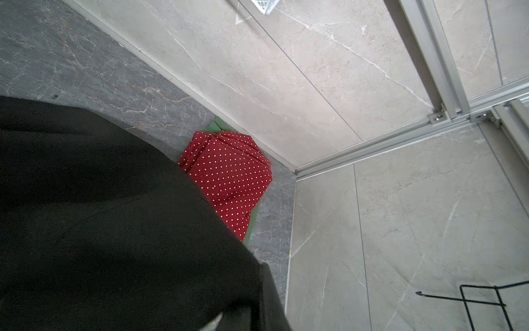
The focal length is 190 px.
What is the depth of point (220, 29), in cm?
36.7
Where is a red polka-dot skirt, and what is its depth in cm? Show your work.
Pixel: (223, 160)
Edge pixels: (199, 132), (256, 203)
Span in pixels = sqrt((256 - 199)^2 + (203 - 132)^2) = 91 px
True span: about 19.8 cm
Depth = focal length * true span / span in pixels = 190 * 19.8 / 91 = 41.3 cm
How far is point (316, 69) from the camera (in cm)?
39.2
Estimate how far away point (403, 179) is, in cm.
44.3
